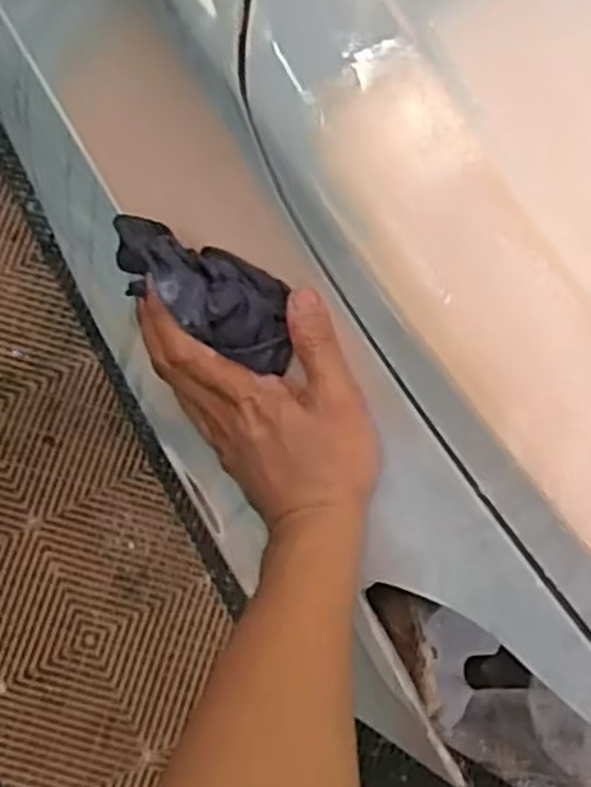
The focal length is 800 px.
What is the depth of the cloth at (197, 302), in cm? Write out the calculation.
Opposite edges: (117, 241), (291, 340)
Real size ≈ 11.0 cm
Apparent size = √((291 - 117)² + (340 - 241)²) = 200 px
Depth = focal length × real size / apparent size = 800 × 11.0 / 200 = 44.0 cm
